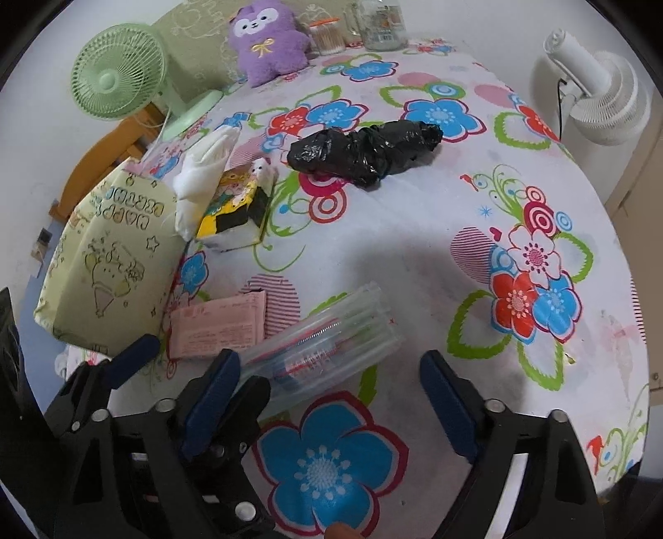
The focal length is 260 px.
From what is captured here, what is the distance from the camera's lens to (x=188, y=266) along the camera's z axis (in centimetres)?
20.2

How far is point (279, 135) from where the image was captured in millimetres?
240

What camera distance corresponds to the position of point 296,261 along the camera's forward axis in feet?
0.547

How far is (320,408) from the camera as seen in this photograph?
125 millimetres

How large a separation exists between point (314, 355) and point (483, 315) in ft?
0.303

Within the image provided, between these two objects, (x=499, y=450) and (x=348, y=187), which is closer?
(x=499, y=450)

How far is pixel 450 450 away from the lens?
96 mm

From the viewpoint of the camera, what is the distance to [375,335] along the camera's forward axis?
0.126 m

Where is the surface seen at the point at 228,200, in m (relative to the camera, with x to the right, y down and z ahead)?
(-0.080, -0.066, 0.183)

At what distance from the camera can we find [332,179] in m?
0.185

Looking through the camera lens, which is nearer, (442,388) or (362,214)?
(442,388)

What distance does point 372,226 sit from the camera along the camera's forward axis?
160 millimetres

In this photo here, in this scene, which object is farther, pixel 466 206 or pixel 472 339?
pixel 466 206

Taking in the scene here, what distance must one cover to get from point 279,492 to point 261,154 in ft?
0.947

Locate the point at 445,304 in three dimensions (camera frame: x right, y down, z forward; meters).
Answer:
(0.062, 0.011, 0.127)

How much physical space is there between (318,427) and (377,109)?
276mm

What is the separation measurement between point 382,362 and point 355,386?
19 millimetres
